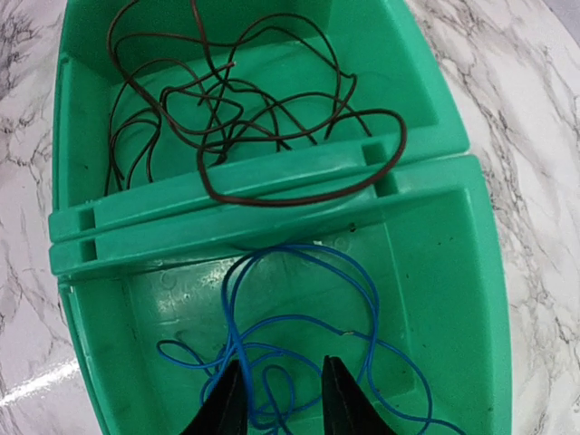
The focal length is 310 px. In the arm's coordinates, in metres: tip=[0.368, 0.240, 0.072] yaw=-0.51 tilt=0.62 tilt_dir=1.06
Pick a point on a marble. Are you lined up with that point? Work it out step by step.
Marble: at (508, 58)
Going straight down, the gripper lands at: (285, 335)
Offset right in the image: about 0.180 m
Offset up in the image: about 0.184 m
Image right, in the arm's axes = (cos(yaw), sin(yaw)) = (cos(-0.51), sin(-0.51)) = (0.873, -0.488)
Image up, in the arm's axes = (-sin(yaw), cos(yaw)) = (0.488, 0.873)
Move = offset right * image right + offset up * image up = 0.180 * (0.873, -0.488) + 0.184 * (0.488, 0.873) = (0.247, 0.073) m
New position = tip + move = (0.368, 0.240) + (0.247, 0.073) = (0.615, 0.313) m
Distance to move = sqrt(0.247^2 + 0.073^2) = 0.258 m
Lined up (within 0.02 m)? 0.258 >= 0.02, so no
